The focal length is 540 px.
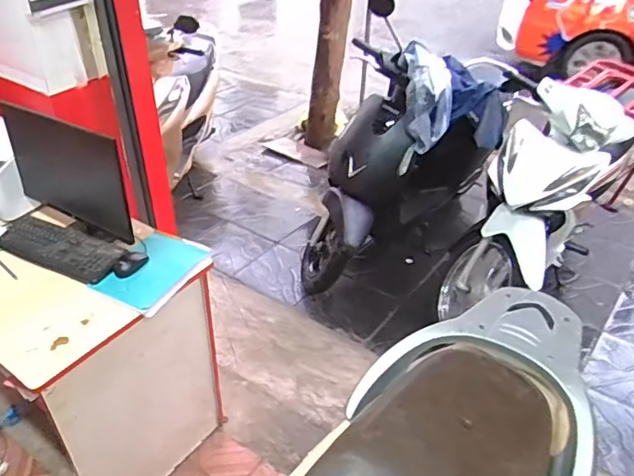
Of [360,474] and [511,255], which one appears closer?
[360,474]

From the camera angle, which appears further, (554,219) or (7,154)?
(554,219)

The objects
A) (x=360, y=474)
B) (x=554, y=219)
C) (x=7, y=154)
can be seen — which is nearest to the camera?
(x=360, y=474)

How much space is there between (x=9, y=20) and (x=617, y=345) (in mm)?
2536

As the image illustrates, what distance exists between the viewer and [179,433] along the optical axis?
5.371 feet

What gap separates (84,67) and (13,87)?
241mm

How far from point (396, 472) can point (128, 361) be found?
796mm

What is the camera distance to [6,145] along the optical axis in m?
1.543

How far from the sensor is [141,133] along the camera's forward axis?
1818 millimetres

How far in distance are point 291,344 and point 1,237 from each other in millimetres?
1163

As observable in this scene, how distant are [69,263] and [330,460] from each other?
91.5 centimetres

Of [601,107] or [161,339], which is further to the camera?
[601,107]

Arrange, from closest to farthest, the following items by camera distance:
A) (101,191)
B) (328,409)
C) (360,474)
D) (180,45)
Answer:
1. (360,474)
2. (101,191)
3. (328,409)
4. (180,45)

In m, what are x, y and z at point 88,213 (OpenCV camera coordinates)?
(-0.626, -0.066, 1.420)

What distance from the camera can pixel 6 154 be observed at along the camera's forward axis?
151.7 cm

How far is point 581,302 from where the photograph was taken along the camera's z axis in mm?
2686

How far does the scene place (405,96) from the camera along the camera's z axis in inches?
89.61

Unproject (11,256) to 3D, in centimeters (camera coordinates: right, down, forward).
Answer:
(-84.7, 5.2, 140.4)

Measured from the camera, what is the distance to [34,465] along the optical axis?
1.679m

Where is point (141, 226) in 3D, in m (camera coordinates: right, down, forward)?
(-0.514, -0.032, 1.529)

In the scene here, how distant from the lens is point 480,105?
7.944 ft

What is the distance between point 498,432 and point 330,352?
138.6cm

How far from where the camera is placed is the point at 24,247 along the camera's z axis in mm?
1429
